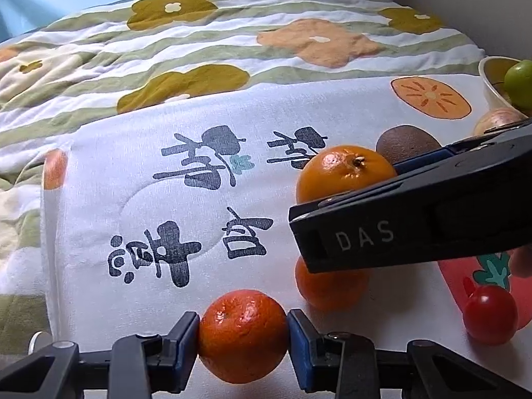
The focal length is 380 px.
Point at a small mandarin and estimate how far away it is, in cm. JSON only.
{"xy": [242, 337], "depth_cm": 13.0}
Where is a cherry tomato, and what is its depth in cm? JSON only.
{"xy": [489, 313], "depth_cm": 15.9}
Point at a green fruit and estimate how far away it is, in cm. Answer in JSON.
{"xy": [526, 82], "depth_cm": 28.7}
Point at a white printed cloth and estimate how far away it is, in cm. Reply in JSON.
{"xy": [148, 195], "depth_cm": 24.3}
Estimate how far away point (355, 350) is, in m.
0.094
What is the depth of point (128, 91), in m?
0.698
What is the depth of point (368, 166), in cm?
18.6
